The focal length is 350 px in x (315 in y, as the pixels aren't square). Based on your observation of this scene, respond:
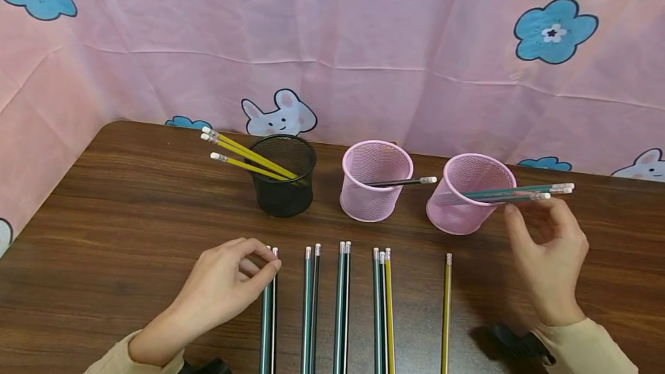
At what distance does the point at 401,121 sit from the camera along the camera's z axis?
542mm

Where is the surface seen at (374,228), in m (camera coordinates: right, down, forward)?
(0.060, 0.066, 0.500)

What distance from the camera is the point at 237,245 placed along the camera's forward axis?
35.8cm

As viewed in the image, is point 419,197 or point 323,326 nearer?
point 323,326

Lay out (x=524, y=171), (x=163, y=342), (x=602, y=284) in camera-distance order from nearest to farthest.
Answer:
1. (x=163, y=342)
2. (x=602, y=284)
3. (x=524, y=171)

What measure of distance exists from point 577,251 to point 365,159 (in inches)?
10.04

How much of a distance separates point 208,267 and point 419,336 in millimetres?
259

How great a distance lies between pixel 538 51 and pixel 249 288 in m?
0.442

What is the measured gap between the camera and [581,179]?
1.959 ft

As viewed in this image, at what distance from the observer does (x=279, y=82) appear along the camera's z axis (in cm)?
50.1

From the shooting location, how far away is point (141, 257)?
1.478ft

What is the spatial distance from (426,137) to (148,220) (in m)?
0.432

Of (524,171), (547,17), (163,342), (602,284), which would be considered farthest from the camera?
(524,171)

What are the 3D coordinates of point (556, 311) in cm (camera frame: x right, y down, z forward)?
(21.3, 13.1, 33.1)

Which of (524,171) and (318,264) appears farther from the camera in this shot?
(524,171)

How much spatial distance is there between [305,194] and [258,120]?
0.165 m

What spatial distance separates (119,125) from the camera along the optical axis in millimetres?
608

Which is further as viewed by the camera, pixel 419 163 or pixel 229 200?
pixel 419 163

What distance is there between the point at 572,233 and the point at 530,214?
64mm

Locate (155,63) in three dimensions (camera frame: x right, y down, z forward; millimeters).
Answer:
(-255, -197, 507)

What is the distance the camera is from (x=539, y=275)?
13.12 inches

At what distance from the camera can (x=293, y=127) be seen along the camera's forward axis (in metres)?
0.579

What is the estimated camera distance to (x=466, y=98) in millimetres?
479
